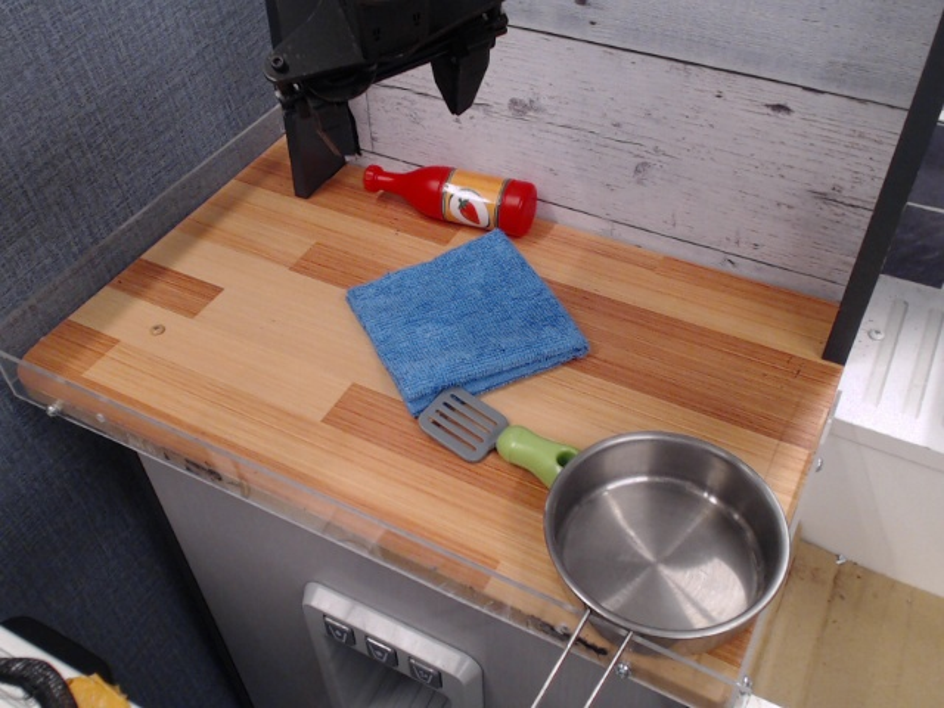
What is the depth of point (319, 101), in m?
0.368
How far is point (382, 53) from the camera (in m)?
0.354
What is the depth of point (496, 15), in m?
0.382
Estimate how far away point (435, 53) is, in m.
0.383
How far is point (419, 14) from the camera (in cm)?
34.1
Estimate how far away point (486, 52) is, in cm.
38.1
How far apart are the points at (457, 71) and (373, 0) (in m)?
0.090
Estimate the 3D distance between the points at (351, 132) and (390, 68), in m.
0.033
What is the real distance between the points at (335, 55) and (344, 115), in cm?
2.7
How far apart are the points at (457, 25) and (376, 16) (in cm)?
4.5
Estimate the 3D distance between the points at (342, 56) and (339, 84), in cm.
1.8
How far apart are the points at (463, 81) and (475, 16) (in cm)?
3.0
